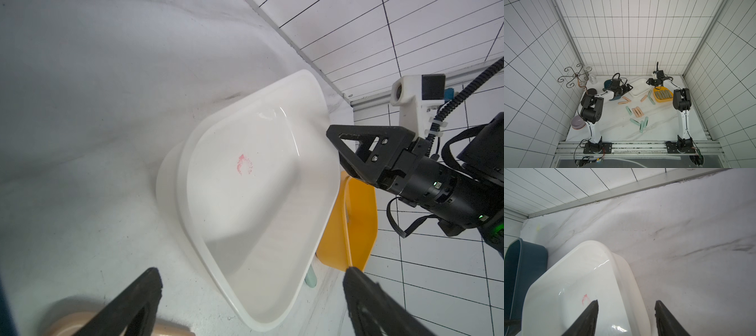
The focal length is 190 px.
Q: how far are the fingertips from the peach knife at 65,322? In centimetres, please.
10.5 centimetres.
